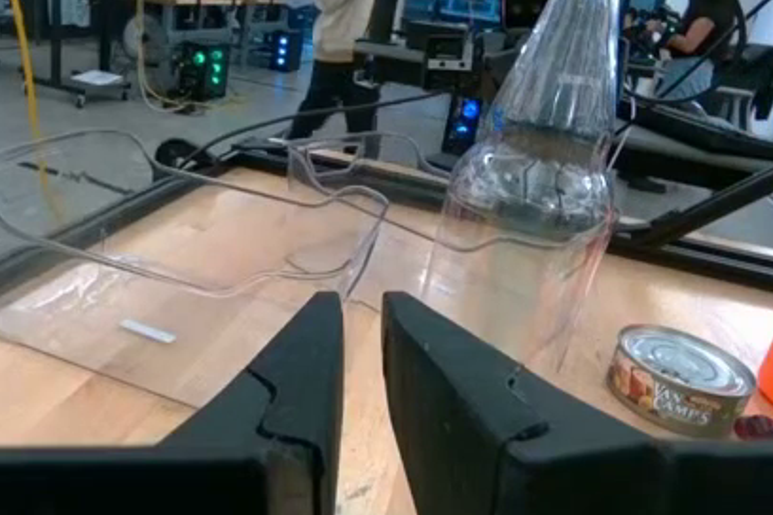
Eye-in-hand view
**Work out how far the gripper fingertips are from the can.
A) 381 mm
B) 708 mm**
A

